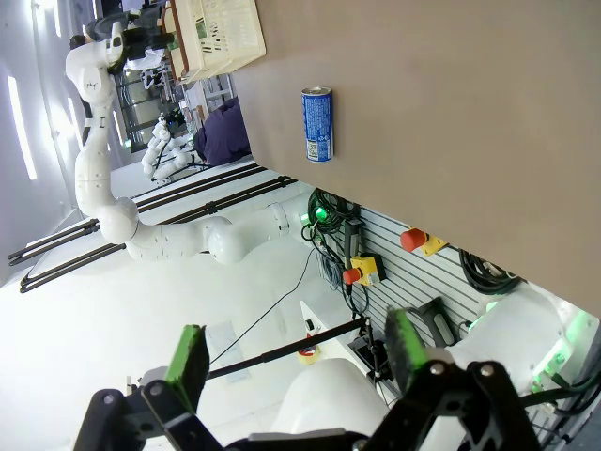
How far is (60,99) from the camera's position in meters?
3.621

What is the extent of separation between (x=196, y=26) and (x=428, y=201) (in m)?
0.646

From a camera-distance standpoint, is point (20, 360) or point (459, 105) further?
point (20, 360)

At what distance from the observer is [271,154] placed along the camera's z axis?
3.249ft

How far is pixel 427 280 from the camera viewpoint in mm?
717

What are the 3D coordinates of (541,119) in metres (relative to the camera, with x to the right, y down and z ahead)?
(0.222, -0.103, 0.243)

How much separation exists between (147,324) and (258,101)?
1.313 metres

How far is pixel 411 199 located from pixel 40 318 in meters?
1.926

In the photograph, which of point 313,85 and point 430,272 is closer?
point 313,85

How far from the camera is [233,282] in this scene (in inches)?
70.79

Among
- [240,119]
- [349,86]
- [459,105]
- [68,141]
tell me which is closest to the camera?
[459,105]

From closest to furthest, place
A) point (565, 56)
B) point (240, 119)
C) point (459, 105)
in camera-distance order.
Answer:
point (565, 56) → point (459, 105) → point (240, 119)

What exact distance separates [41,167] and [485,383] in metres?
4.081

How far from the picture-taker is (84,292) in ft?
5.051

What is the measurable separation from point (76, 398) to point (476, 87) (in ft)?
7.020

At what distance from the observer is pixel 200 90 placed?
3038 mm

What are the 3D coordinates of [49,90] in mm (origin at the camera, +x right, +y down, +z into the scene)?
(-3204, -1815, 3230)

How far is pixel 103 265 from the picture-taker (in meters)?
1.587

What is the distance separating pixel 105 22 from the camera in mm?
2132

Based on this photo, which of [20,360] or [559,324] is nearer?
[559,324]

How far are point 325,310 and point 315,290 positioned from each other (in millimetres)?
150

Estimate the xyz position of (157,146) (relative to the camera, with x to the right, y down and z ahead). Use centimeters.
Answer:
(-130.0, -78.9, 285.1)

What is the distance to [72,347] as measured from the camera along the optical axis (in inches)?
58.50
